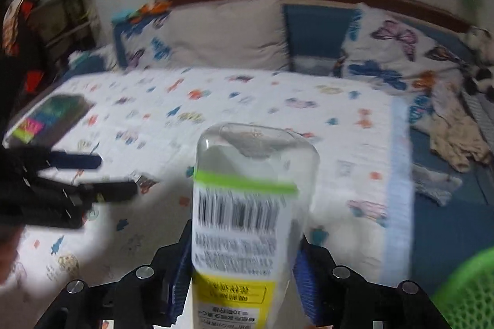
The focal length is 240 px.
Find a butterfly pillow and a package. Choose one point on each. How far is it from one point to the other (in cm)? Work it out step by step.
Butterfly pillow: at (387, 52), depth ≈ 77.7 cm
Package: at (254, 174), depth ≈ 7.8 cm
Gap across the image ≈ 74.6 cm
Depth gap = 77.7 - 7.8 = 69.9 cm
Distance = sqrt(gap across the image^2 + depth gap^2) = sqrt(74.6^2 + 69.9^2) = 102.2 cm
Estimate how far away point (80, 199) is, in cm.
11.9
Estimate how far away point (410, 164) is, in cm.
25.9
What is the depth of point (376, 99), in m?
0.37
